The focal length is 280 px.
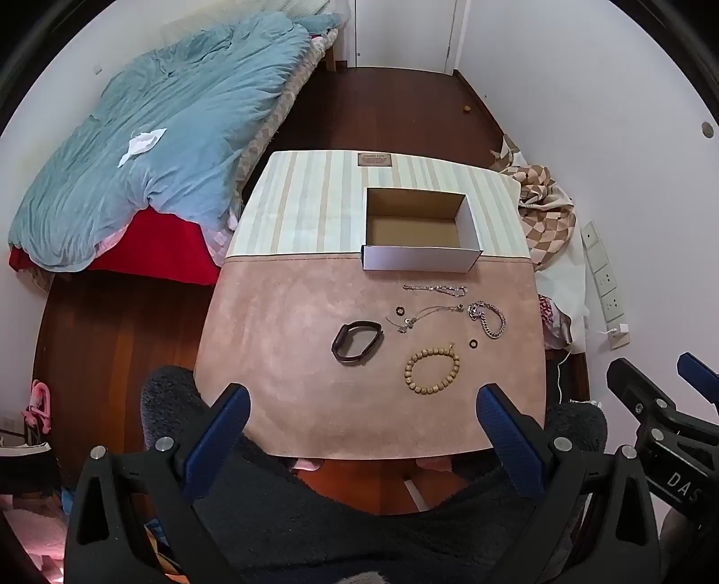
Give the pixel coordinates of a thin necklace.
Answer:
(424, 313)

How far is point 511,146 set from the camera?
90.4 cm

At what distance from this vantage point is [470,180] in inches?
20.61

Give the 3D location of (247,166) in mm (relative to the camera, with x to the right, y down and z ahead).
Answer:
(-283, -344, 586)

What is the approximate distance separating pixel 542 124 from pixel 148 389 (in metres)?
1.555

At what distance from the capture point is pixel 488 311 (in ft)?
1.345

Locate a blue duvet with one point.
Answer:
(148, 134)

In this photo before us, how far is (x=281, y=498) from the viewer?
26.6 cm

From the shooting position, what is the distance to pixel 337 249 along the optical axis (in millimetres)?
451

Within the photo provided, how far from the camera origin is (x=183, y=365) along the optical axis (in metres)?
0.802

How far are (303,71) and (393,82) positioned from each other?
1112 millimetres

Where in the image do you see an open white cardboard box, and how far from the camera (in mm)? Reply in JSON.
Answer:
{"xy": [420, 259], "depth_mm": 400}

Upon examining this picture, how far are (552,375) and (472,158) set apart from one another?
3.600 ft

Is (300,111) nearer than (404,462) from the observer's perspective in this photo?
No

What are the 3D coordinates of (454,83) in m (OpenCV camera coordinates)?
(0.772, -1.824, 1.630)

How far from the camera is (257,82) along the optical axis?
0.549 meters

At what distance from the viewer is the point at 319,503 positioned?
277 millimetres

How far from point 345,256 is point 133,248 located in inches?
25.04

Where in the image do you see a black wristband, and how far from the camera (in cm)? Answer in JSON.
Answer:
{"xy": [357, 341], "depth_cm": 39.1}

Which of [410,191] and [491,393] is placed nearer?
[491,393]

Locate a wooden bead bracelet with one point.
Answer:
[432,370]

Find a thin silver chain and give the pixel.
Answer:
[441,289]

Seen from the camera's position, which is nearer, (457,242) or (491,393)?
(491,393)
